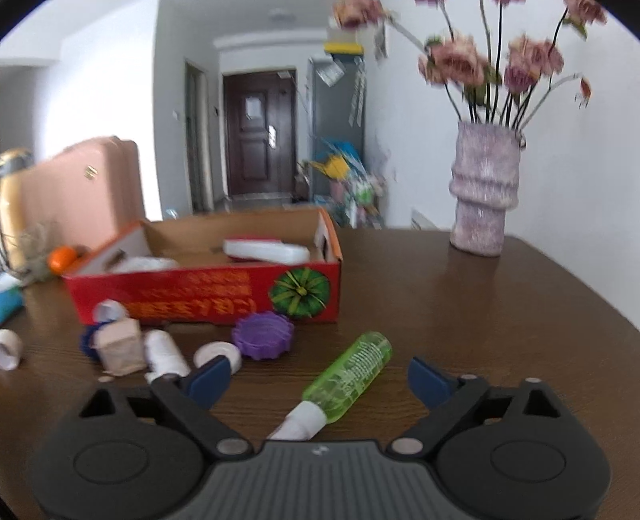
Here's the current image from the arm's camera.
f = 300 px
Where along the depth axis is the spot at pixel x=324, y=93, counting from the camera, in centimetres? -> ~252.3 centimetres
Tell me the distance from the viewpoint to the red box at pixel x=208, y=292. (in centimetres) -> ~28.3 centimetres
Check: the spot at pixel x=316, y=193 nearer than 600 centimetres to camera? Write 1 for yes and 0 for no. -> 1
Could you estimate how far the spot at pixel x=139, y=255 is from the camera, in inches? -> ~17.8 inches
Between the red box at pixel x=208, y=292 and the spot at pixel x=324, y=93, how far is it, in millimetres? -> ~2989 millimetres
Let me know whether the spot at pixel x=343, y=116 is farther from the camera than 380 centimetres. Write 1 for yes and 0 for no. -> 0
